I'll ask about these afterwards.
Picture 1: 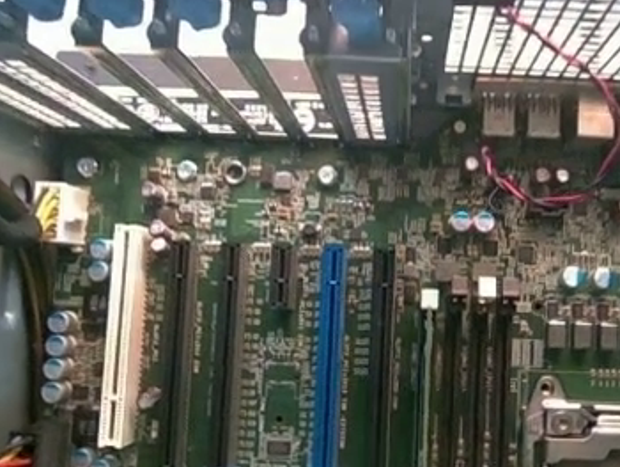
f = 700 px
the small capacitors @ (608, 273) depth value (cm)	26.6
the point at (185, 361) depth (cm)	28.7
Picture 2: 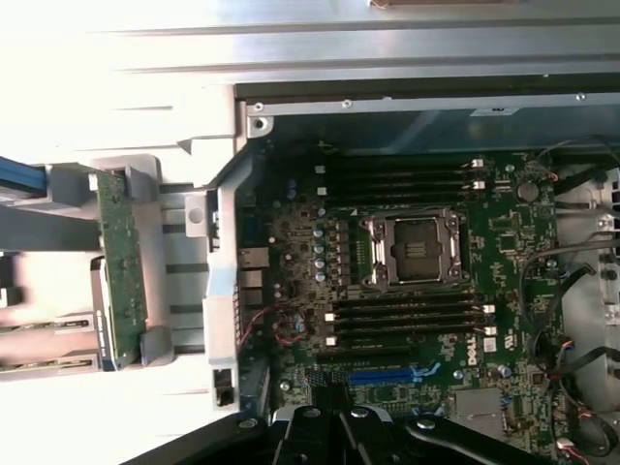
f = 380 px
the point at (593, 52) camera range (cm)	39.2
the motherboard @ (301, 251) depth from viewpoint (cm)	36.3
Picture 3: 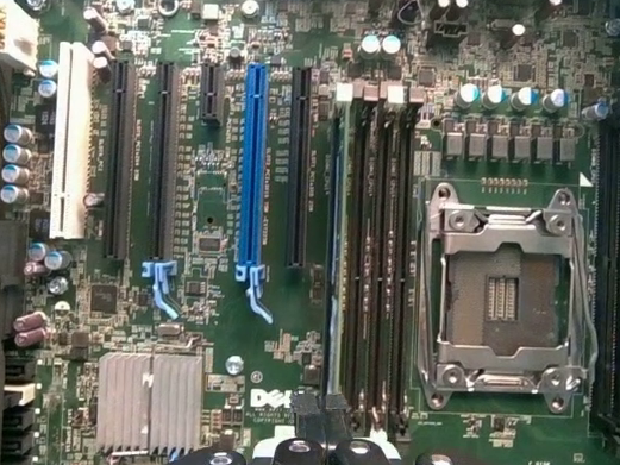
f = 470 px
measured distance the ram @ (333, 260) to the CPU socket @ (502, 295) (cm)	8.2
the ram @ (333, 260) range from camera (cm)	20.2
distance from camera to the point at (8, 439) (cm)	20.4
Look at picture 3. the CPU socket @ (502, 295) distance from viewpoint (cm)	21.7
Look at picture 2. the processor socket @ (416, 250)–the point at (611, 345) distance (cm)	22.6
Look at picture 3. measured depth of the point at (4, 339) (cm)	19.8
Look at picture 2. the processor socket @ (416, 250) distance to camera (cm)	36.3
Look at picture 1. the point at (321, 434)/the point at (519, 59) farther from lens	point at (321, 434)
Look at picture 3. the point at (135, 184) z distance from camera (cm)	21.5
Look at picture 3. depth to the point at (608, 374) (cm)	21.7
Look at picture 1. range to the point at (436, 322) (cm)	27.9
